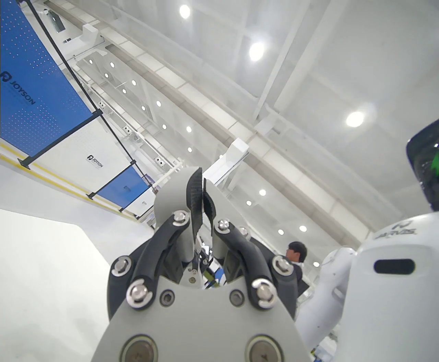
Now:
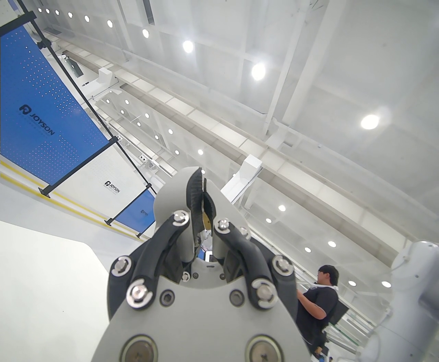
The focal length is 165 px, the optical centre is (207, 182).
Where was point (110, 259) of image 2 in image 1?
[93, 235]
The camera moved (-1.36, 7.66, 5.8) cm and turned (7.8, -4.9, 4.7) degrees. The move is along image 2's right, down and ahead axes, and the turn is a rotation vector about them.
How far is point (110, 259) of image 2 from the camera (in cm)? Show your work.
Same point in image 1: (93, 235)
Lens distortion: small
With the camera's turn undone = (93, 235) rotated by (-7.8, 4.9, -4.7) degrees = (113, 266)
Shift in y = 266 - 259 = 7 px, too small to triangulate
Estimated depth ≈ 200.1 cm
